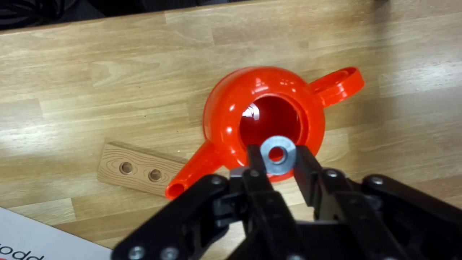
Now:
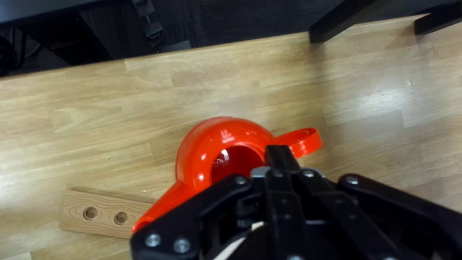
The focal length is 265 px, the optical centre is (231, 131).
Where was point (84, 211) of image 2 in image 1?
[120, 165]
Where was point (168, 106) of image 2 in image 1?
[207, 65]
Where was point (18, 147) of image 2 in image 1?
[59, 98]
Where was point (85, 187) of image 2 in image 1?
[122, 142]
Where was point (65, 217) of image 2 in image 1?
[103, 169]
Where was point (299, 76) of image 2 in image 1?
[355, 38]
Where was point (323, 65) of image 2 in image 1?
[385, 27]
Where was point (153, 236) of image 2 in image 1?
on the gripper
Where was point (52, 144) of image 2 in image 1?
[91, 97]
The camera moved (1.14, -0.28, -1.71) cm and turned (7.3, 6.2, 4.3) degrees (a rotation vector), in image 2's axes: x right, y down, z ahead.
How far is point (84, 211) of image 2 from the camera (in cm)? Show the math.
In image 1: (120, 165)
Lens distortion: small
Corrected for the turn = (120, 165) rotated by (-7.3, -6.2, -4.3) degrees = (85, 213)
Shift in y = 213 - 211 = 2 px, too small to triangulate
Depth ≈ 27.0 cm
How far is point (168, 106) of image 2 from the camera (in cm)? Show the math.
In image 1: (207, 65)
Lens distortion: small
Corrected for the turn = (207, 65) rotated by (-7.3, -6.2, -4.3) degrees = (175, 102)
Shift in x = 175 - 168 = 7 px, too small to triangulate
Depth ≈ 29.3 cm
